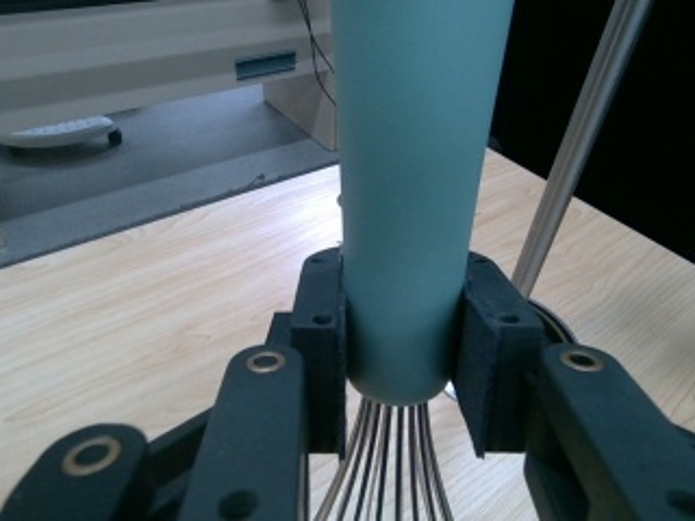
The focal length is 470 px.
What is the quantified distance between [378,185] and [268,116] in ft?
6.735

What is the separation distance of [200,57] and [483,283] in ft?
4.788

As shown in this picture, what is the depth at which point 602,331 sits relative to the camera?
436 mm

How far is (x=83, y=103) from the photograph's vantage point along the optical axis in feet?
4.112

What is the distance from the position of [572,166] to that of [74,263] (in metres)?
0.450

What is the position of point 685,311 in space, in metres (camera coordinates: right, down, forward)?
(0.331, 0.050, 0.460)

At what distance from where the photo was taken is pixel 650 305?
0.464 metres

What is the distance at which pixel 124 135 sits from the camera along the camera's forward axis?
1827 millimetres

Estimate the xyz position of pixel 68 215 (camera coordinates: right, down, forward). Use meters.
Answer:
(-0.858, -0.137, 1.439)

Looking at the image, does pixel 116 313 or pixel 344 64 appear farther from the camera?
pixel 116 313

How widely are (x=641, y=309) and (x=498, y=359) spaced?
0.464 metres

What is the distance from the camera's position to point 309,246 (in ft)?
1.647

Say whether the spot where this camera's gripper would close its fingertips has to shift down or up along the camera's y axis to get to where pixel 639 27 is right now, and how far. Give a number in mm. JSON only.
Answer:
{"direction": "up", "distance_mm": 126}

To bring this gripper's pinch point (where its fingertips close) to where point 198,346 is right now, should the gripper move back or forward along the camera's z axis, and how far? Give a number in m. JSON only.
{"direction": "forward", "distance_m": 0.285}

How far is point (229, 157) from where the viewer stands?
173.7 centimetres

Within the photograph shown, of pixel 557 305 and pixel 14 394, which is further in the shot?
pixel 557 305

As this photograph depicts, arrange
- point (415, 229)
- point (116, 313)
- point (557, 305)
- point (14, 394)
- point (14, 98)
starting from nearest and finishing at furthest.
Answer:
point (415, 229) < point (14, 394) < point (116, 313) < point (557, 305) < point (14, 98)

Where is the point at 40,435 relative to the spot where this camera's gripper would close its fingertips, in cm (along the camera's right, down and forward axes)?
(-22.8, 11.7, 21.9)

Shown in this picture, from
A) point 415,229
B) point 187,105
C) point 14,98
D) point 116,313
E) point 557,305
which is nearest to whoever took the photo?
point 415,229

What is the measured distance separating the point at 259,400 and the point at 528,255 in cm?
31.5

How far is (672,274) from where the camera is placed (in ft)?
1.636

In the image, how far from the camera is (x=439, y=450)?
341mm

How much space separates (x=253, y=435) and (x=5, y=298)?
0.479 metres

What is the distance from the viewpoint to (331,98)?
5.314 feet

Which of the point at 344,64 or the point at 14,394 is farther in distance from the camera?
the point at 14,394

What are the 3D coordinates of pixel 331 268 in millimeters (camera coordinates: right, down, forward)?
(-3, 2, 97)

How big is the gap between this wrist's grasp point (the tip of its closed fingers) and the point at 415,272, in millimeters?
35
